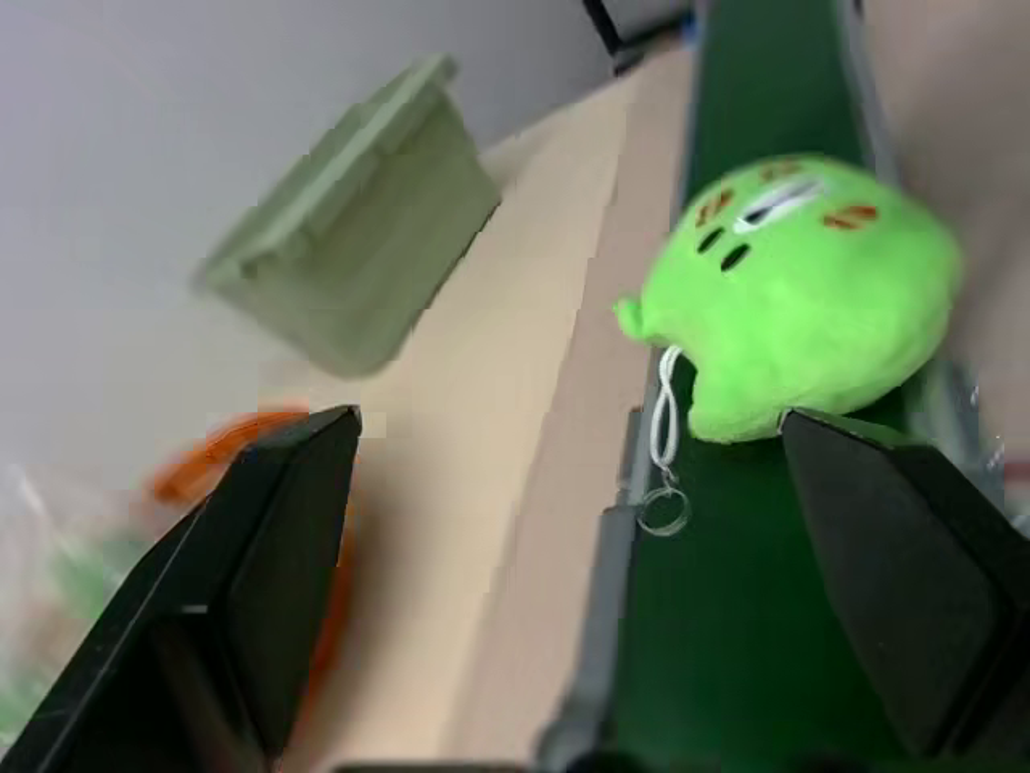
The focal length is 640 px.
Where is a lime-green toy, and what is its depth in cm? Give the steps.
Location: (802, 282)
Edges: (692, 360), (921, 206)
Apparent span = √((921 − 692)² + (360 − 206)²) = 276 px
Physical span ≈ 7.7 cm
Depth = focal length × physical span / apparent span = 640 × 7.7 / 276 = 17.9 cm
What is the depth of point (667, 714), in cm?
16.0
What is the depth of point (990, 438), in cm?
21.4
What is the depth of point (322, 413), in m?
0.095
